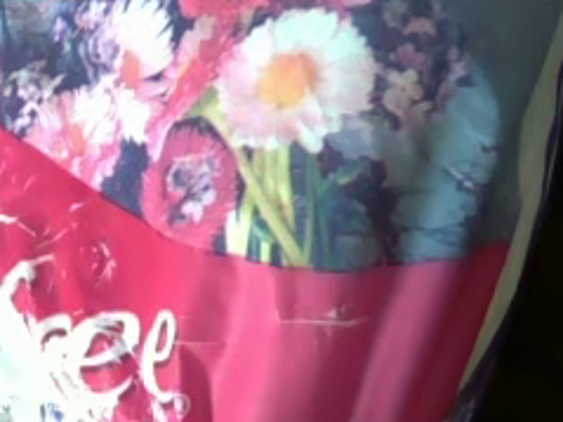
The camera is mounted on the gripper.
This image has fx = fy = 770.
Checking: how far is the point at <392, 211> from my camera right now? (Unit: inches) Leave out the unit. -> 2.9
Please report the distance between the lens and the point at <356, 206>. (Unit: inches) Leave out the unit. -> 2.9
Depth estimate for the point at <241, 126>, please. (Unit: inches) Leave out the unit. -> 3.1
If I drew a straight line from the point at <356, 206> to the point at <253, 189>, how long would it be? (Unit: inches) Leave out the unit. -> 0.4
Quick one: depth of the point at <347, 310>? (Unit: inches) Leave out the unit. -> 2.9
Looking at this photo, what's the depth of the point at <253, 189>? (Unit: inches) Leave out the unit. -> 3.0
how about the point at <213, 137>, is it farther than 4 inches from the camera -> no
